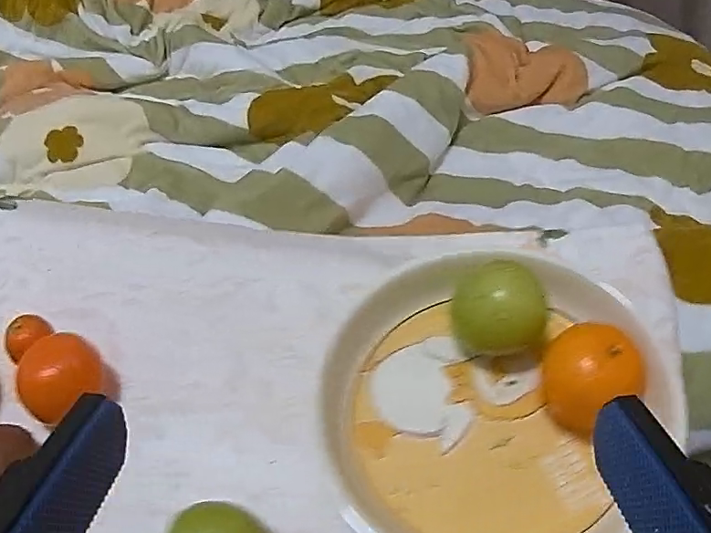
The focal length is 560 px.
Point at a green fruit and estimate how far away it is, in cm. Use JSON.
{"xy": [498, 306], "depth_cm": 28.8}
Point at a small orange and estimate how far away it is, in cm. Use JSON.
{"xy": [26, 327], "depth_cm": 31.3}
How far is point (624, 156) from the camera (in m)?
0.708
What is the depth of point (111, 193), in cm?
71.2
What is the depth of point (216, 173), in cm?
72.9
